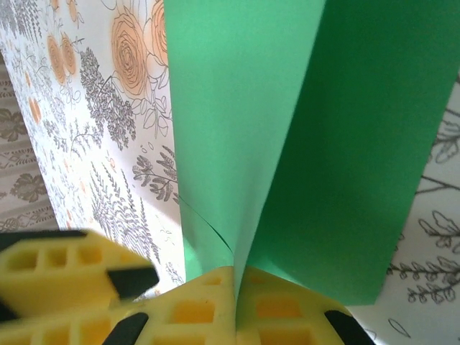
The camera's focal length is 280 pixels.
Q1. Is the green sheet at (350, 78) positioned to the left or right of the gripper in this frame?
A1. right

Q2. To aim at the green sheet, must I shift up or down in what my camera sees?
A2. up

Q3. what depth is the green sheet at
A3. 6.3 centimeters

